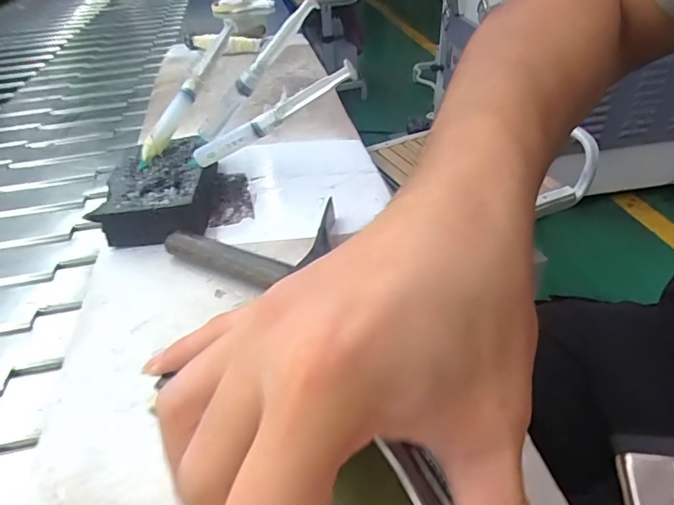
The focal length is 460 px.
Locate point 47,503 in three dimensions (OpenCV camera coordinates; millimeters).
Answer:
(-139, 120, 221)

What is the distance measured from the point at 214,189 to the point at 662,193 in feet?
5.740

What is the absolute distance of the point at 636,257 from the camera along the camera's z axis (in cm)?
160.2

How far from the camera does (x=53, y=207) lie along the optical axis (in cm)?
53.7

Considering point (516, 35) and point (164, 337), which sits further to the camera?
point (164, 337)

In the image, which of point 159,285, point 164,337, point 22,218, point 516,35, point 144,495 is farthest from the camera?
point 22,218

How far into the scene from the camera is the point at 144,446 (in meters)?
0.237

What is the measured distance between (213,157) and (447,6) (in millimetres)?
1764

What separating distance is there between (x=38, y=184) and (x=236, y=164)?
0.312 metres

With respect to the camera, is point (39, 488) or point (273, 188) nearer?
point (39, 488)

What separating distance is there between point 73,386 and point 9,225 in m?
0.311

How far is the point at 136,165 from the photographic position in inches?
16.40

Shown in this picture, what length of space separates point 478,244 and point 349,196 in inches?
11.08

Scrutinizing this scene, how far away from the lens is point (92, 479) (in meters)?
0.228

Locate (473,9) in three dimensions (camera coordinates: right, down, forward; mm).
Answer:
(473, -844, 1609)

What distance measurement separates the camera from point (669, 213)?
63.48 inches

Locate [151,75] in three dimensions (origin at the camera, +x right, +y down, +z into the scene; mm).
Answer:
(-371, -355, 929)

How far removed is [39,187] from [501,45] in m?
0.581

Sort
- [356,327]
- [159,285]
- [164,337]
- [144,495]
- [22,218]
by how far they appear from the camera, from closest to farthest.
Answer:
[356,327], [144,495], [164,337], [159,285], [22,218]

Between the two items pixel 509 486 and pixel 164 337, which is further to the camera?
pixel 164 337

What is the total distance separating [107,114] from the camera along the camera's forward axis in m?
0.776

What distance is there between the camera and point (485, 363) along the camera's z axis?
0.443 feet

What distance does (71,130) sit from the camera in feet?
2.398
